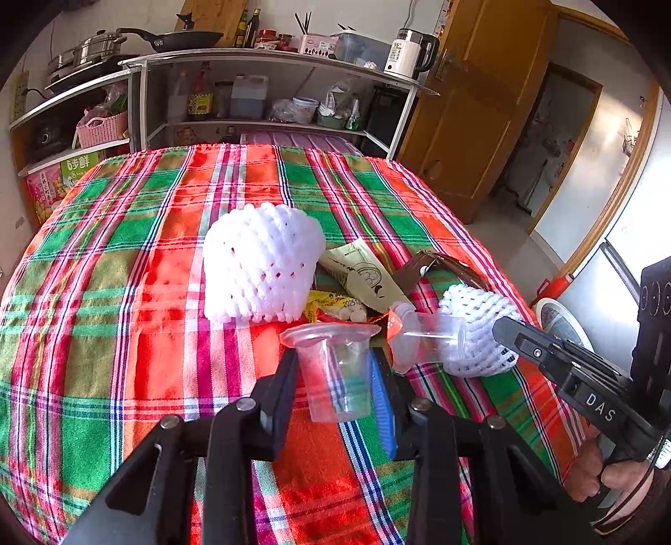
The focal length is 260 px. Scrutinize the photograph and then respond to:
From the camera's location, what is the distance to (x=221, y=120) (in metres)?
0.876

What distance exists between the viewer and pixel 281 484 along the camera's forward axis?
9.6 centimetres

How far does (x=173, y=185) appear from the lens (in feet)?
0.793

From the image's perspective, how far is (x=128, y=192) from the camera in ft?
0.718

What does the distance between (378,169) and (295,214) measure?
0.307 m

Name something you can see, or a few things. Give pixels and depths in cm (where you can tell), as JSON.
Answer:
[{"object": "beige wrapper", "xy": [363, 277]}, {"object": "clear plastic cup", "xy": [334, 369]}, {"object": "plaid cloth", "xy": [126, 294], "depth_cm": 13.9}, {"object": "larger foam net", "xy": [262, 264]}, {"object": "yellow wrapper", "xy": [336, 304], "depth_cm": 15.7}]

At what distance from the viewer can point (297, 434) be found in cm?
11.8

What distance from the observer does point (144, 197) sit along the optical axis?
0.718 ft

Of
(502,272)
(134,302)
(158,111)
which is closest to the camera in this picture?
(134,302)

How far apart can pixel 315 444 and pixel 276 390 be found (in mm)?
54

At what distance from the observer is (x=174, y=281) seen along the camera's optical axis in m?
0.159

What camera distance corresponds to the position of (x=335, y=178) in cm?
33.3

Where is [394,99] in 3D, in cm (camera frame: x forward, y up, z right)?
(104.0, 97.3, 32.2)

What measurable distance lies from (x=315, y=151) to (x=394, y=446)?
41.8cm

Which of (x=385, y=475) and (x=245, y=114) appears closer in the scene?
(x=385, y=475)

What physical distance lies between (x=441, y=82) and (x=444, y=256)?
111.2cm

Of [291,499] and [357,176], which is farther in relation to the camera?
[357,176]

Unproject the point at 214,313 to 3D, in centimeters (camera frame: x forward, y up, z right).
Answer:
(13.0, -1.4, -6.4)
